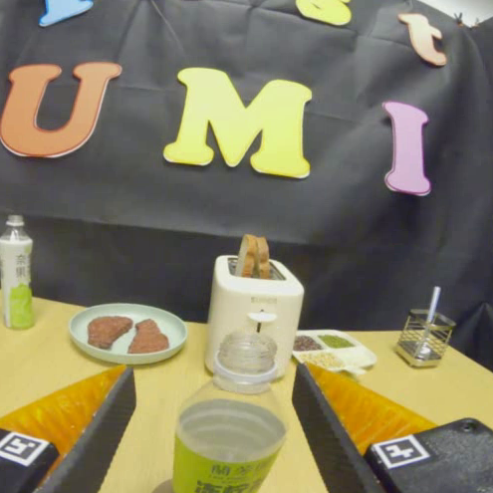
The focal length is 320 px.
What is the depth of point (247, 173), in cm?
69.4
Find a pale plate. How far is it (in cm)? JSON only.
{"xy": [139, 312], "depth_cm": 58.5}
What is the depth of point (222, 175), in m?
0.689
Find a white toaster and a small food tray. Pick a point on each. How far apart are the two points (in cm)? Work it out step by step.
White toaster: at (255, 305), depth ≈ 39.9 cm
Small food tray: at (344, 355), depth ≈ 49.9 cm
Difference in the image plane ≈ 21.5 cm
Depth difference = 49.9 - 39.9 = 10.0 cm
Straight-line distance = √(difference in the image plane² + depth difference²) = √(21.5² + 10.0²) = 23.7 cm
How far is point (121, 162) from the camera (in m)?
0.659
